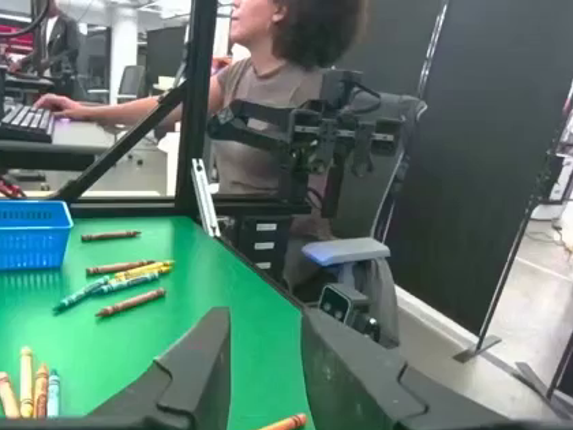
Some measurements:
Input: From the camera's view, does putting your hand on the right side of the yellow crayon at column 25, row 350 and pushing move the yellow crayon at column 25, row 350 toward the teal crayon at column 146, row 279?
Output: no
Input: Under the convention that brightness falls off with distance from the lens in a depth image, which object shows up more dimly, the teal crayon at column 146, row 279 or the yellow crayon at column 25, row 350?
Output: the teal crayon
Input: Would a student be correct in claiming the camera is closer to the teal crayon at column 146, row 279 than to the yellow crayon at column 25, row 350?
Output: no
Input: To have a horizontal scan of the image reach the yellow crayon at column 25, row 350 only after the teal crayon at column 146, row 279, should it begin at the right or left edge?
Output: right
